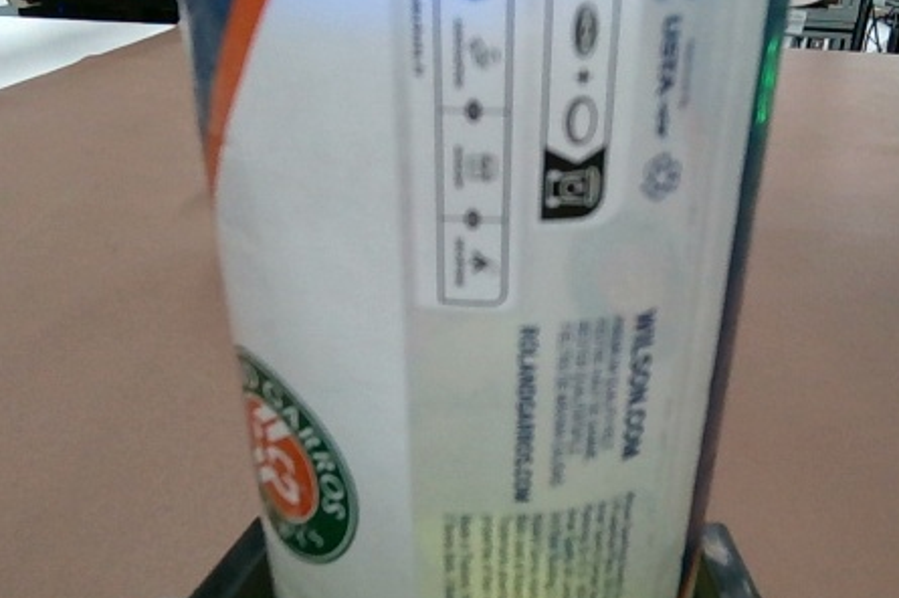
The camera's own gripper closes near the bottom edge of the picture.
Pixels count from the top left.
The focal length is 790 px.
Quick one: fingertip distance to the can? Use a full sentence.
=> From the fingertips, the distance to the can comes to 13.0 cm.
